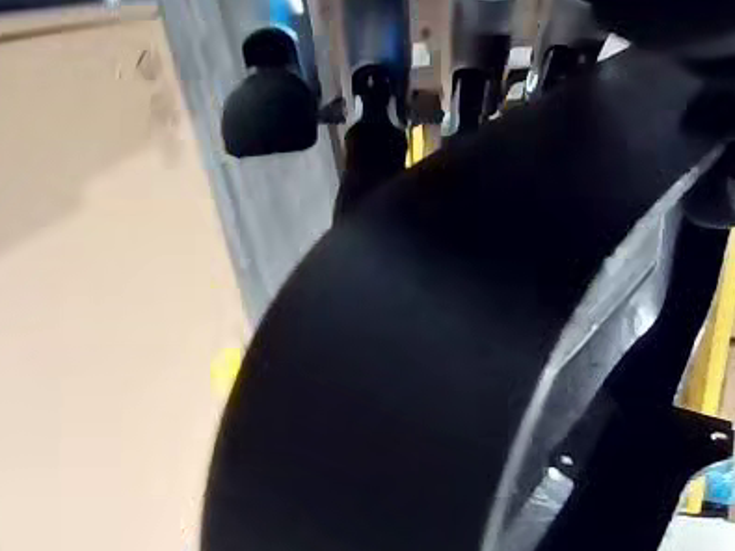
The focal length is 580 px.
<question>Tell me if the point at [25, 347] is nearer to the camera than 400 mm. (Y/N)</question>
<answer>Y</answer>
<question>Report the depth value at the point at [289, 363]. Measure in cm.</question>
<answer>6.6 cm</answer>
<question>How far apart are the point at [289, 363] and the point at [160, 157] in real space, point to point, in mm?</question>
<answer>351 mm</answer>
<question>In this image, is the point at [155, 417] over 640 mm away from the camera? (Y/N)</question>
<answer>N</answer>
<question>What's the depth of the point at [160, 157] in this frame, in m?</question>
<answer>0.384 m</answer>
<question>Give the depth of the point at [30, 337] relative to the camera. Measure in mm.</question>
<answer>305 mm</answer>
